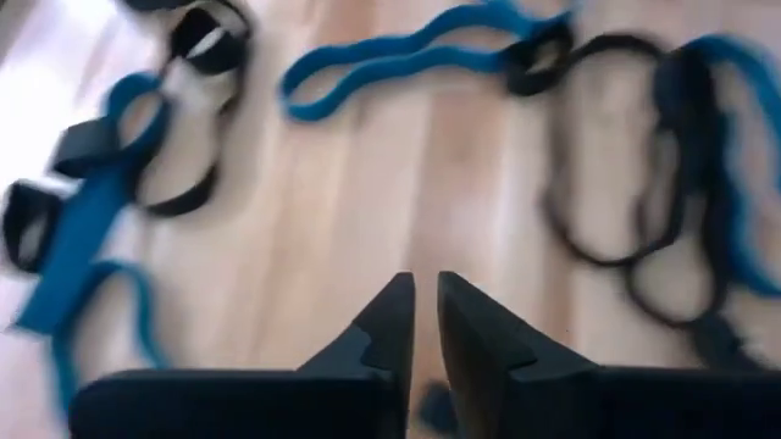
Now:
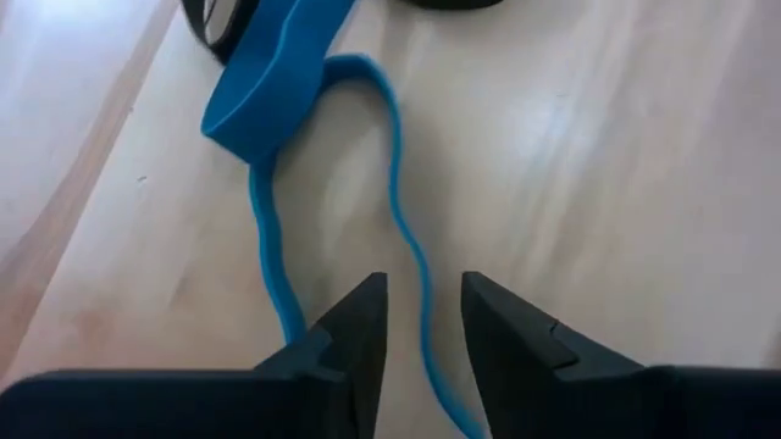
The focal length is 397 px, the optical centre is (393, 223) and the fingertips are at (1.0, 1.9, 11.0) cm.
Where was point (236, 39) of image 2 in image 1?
[41, 260]
